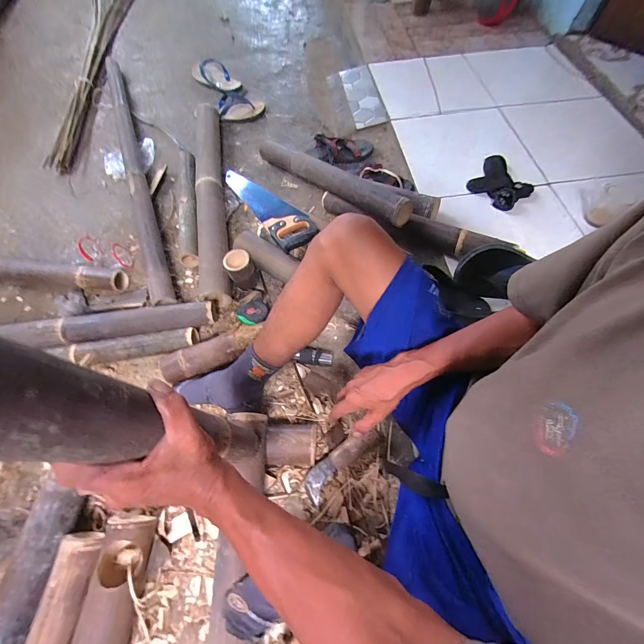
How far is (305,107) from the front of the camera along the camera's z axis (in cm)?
122.8

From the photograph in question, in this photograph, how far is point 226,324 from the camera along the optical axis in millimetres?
806

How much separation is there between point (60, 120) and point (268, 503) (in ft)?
5.023

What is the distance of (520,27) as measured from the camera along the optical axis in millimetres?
1416

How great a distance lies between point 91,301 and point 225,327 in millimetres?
375

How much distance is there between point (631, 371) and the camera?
7.19 inches

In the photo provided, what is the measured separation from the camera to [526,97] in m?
1.098

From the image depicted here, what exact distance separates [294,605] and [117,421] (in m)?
0.212

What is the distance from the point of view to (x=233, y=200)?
100.7cm

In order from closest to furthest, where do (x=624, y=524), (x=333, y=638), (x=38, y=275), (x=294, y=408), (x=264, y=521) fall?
(x=624, y=524)
(x=333, y=638)
(x=264, y=521)
(x=294, y=408)
(x=38, y=275)

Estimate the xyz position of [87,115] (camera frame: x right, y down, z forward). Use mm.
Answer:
(-938, -823, 1213)

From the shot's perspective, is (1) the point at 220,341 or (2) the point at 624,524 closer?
(2) the point at 624,524

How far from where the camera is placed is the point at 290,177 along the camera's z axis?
1037 mm

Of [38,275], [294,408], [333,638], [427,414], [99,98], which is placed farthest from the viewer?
[99,98]

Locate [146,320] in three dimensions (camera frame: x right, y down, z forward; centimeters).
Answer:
(-42.5, -0.3, 73.5)

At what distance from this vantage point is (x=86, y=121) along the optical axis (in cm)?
120.7

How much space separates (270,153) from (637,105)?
1.241 meters

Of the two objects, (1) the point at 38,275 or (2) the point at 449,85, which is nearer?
(1) the point at 38,275

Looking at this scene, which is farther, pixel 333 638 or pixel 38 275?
pixel 38 275

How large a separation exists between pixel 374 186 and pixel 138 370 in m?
0.790

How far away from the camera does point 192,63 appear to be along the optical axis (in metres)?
1.339

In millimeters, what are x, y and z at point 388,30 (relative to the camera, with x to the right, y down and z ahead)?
(290, -1264, 1318)

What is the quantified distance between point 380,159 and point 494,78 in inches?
20.98
